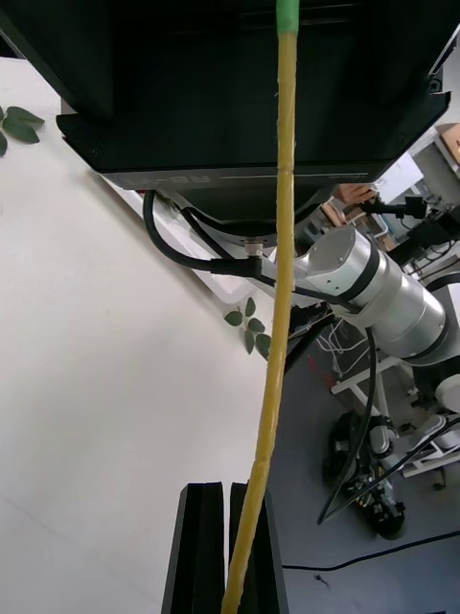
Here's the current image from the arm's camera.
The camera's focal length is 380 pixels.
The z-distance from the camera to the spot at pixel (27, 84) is 633 mm.
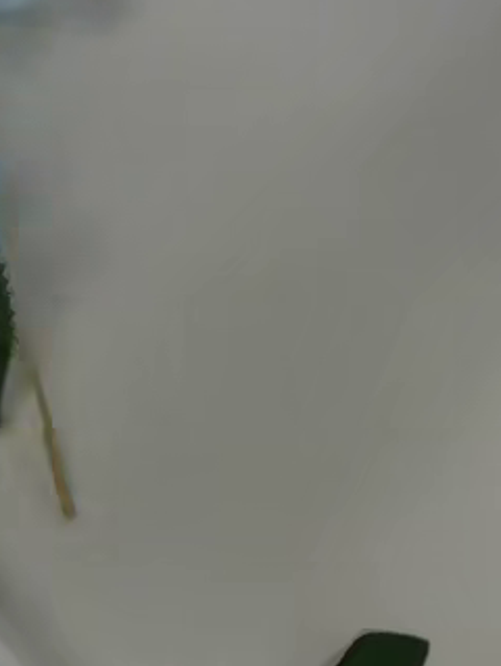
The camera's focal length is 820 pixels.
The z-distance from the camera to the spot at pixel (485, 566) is 392 mm.
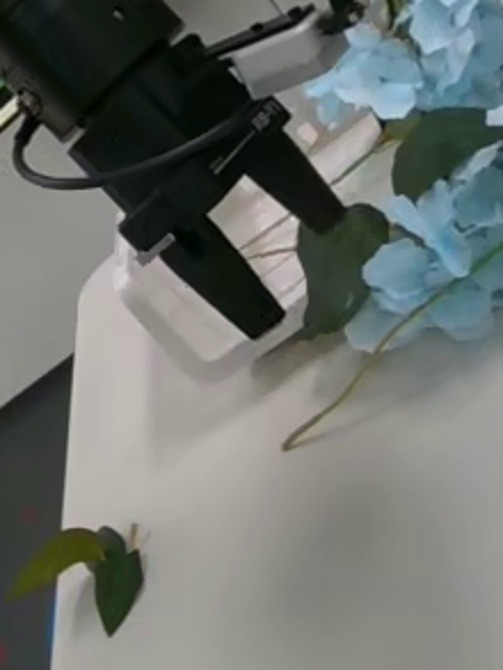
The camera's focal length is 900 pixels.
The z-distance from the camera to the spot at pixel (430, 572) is 471 mm.
